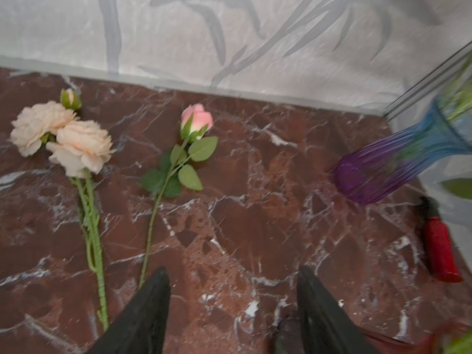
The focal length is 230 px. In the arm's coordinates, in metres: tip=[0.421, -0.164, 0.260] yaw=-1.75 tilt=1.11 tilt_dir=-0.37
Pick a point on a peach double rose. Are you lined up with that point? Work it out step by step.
Peach double rose: at (63, 138)
Where the gripper would land if lowered straight down: (157, 308)
Error right in the image ~ -0.152 m
Error up in the image ~ 0.165 m
Image right, in the arm's axes = (cos(yaw), sin(yaw)) = (cos(-1.75), sin(-1.75)) = (-0.178, -0.984)
Image up, in the arm's axes = (-sin(yaw), cos(yaw)) = (0.984, -0.178)
Move = error right * image right + error up * image up = -0.152 * (-0.178, -0.984) + 0.165 * (0.984, -0.178) = (0.189, 0.120) m
Goal = tip + move = (0.421, -0.164) + (0.189, 0.120) = (0.610, -0.044) m
Distance to move = sqrt(0.189**2 + 0.120**2) = 0.224 m
Lined up (within 0.02 m)? 0.224 >= 0.02, so no
